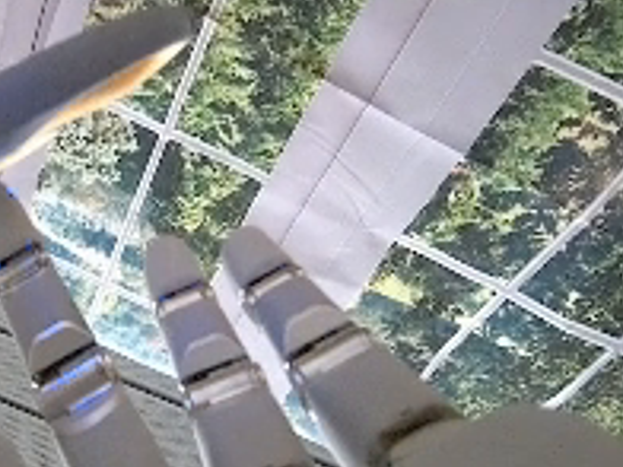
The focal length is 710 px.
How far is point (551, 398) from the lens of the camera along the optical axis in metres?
0.937

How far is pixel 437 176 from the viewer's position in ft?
2.592

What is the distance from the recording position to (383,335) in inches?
35.47

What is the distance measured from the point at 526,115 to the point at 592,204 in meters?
0.111

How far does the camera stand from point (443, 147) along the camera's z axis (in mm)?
774

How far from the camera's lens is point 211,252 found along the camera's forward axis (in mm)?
831

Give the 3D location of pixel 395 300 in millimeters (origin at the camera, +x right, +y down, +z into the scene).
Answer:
(84, 73, 870)

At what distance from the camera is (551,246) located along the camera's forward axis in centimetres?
82.9

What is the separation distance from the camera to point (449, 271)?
0.849 metres

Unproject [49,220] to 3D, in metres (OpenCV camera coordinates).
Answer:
(-0.304, -0.019, 0.803)

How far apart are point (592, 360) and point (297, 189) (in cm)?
36.9

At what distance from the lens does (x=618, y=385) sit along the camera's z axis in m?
0.921

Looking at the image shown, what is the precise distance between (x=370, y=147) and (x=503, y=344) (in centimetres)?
27.6

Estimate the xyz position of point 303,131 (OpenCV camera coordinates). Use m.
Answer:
(-0.016, -0.091, 0.763)

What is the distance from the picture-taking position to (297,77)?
736 mm
